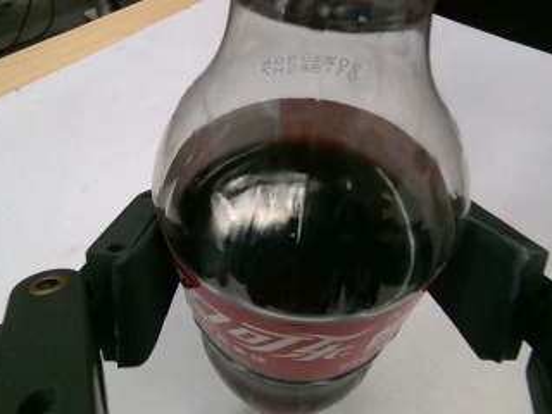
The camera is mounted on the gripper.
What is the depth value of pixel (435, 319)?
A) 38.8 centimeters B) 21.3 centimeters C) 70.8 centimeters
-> B) 21.3 centimeters
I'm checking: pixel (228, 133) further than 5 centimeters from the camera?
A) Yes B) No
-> A) Yes
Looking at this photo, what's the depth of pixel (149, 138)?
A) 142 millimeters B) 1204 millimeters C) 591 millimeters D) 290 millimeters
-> D) 290 millimeters
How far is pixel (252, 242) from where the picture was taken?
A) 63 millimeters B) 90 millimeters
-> A) 63 millimeters
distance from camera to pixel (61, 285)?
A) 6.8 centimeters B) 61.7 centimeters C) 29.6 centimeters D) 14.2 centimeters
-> A) 6.8 centimeters
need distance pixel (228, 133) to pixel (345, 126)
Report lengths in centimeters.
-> 2.0 centimeters
